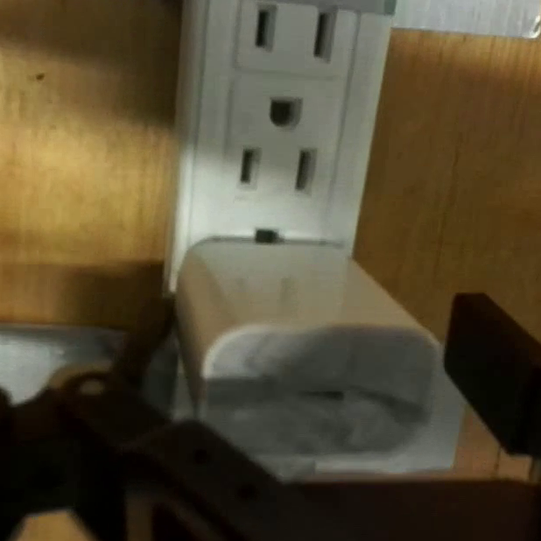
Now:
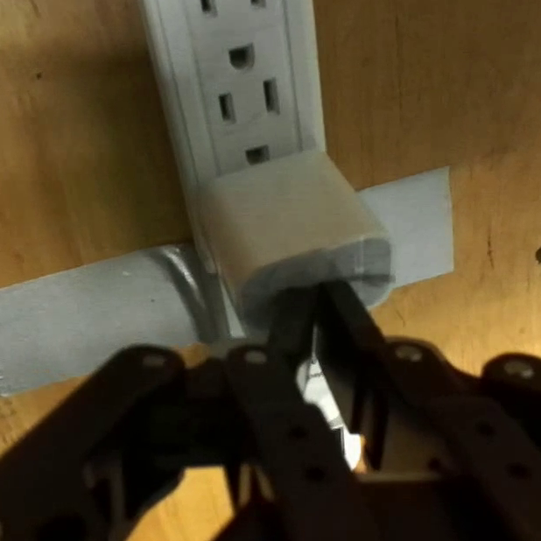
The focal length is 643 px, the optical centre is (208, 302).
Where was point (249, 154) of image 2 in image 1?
[258, 233]
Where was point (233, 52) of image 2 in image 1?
[276, 103]
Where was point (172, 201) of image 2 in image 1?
[147, 278]
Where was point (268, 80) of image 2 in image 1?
[307, 151]
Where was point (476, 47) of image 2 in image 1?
[534, 216]
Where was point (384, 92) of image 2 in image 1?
[424, 232]
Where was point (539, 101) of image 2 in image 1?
out of view
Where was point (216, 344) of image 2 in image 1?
hidden
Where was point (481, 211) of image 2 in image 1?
hidden
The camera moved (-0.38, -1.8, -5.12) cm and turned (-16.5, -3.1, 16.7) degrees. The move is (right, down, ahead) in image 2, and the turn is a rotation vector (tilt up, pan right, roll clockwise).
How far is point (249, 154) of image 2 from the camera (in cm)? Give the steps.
Match in image 1: (258, 233)
Lens distortion: small
Without the rotation = (258, 233) rotated by (16.5, 3.1, -16.7) degrees = (246, 18)
Shift in y = 18 - 154 = -136 px
Pixels from centre = 18 - 302 = -284 px
Depth = (focal length * move down - pixels from centre * move ahead) / shift = (643 * (-1.8) - (-284) * (-5.12)) / (-136) = (-1157.4 - 1454.08) / (-136) = -2611.48 / (-136) = 19.2 cm
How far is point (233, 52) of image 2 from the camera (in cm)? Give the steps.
Match in image 1: (276, 103)
Lens distortion: small
Without the rotation = (276, 103) rotated by (16.5, 3.1, -16.7) degrees = (225, -145)
Shift in y = -145 - 52 = -197 px
Pixels from centre = -145 - 302 = -447 px
Depth = (focal length * move down - pixels from centre * move ahead) / shift = (643 * (-1.8) - (-447) * (-5.12)) / (-197) = (-1157.4 - 2288.64) / (-197) = -3446.04 / (-197) = 17.5 cm
